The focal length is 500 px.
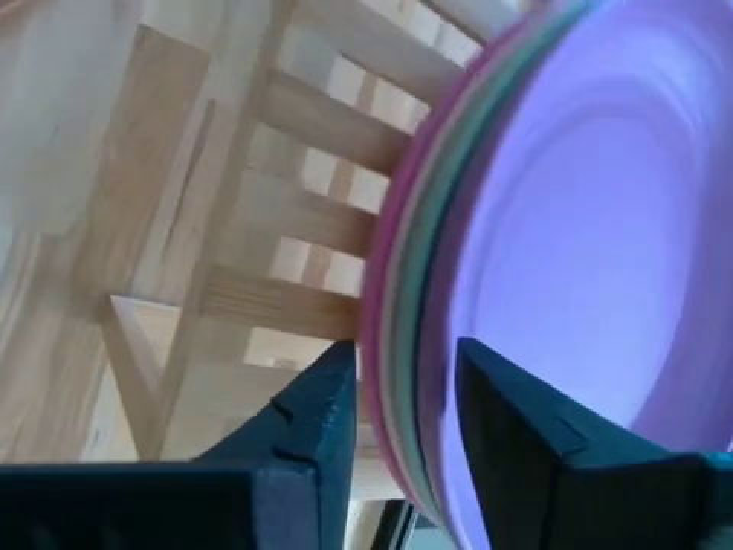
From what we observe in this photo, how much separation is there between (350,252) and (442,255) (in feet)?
0.16

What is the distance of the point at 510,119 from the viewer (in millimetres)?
108

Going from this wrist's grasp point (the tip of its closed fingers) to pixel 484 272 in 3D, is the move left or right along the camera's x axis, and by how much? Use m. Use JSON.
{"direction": "right", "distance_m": 0.024}

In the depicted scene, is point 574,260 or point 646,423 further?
point 646,423

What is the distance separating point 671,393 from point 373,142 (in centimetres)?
16.4

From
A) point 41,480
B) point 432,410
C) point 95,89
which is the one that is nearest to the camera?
point 41,480

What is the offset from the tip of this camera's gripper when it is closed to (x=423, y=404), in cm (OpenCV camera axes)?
(0.4, 1.1, 0.5)

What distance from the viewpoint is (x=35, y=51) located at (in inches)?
9.21

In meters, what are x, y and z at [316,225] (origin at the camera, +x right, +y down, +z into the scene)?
(-0.014, -0.015, 0.145)

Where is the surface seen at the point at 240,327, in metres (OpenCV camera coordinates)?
(-0.036, 0.015, 0.139)

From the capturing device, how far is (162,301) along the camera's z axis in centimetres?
29.1

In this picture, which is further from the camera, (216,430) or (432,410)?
(216,430)

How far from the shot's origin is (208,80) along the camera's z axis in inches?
10.97

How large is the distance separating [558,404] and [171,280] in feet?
0.85

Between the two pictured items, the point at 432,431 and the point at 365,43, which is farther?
the point at 365,43

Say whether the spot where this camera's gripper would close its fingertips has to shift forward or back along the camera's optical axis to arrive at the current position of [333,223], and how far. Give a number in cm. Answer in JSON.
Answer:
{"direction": "forward", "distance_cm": 3.9}

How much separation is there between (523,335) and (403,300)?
0.200ft

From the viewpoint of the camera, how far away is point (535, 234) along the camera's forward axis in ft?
0.50

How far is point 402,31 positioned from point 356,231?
6.1 cm

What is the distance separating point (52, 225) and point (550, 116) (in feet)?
0.80

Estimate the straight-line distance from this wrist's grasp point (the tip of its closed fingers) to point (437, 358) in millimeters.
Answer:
6

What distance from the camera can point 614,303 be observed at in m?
0.18

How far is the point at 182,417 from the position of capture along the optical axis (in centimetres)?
13.6

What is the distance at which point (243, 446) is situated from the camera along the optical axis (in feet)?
0.20

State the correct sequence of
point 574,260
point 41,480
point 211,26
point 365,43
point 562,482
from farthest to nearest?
point 211,26 → point 574,260 → point 365,43 → point 562,482 → point 41,480

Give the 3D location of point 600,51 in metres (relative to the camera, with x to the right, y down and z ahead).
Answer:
(0.063, -0.060, 0.132)

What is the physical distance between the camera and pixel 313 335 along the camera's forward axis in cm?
15.2
